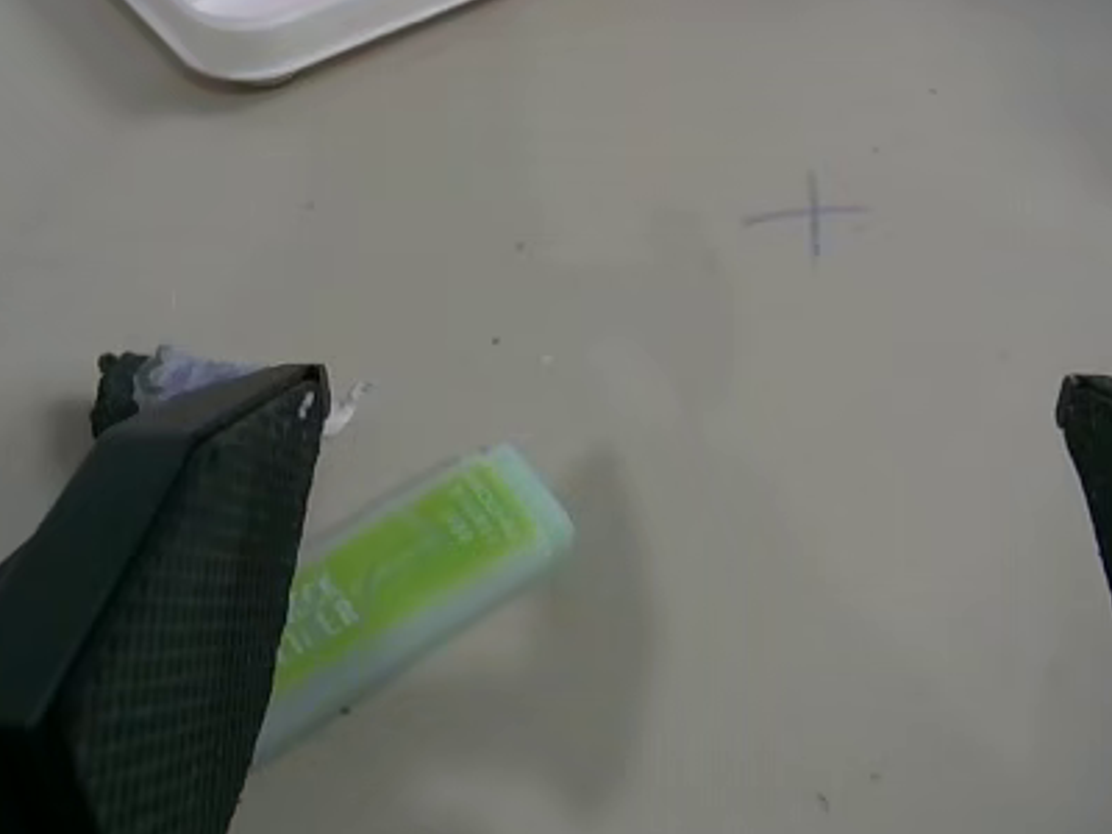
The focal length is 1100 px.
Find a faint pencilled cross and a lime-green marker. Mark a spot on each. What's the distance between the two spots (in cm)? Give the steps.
Faint pencilled cross: pixel (813, 209), depth ≈ 25.2 cm
Lime-green marker: pixel (462, 540), depth ≈ 18.1 cm
Difference in the image plane ≈ 9.4 cm
Depth difference = 25.2 − 18.1 = 7.1 cm
Total distance = √(difference in the image plane² + depth difference²) = √(9.4² + 7.1²) = 11.8 cm
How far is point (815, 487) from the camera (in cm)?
20.5
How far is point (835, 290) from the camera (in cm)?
23.8
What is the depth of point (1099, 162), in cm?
28.3
